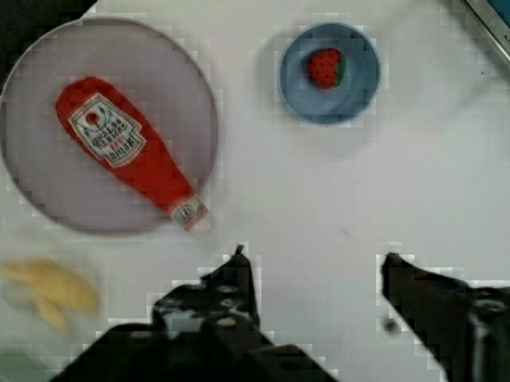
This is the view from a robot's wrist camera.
how wide the blue dish at (330,107) is?

Approximately 10.8 cm

Please give distance of the bare white worktop at (372,183) from the pale lilac plate at (47,198).

Approximately 36.7 cm

If you measured straight from the banana at (48,288) to the blue dish at (330,107) with a ruler, what would you get?

Approximately 37.1 cm

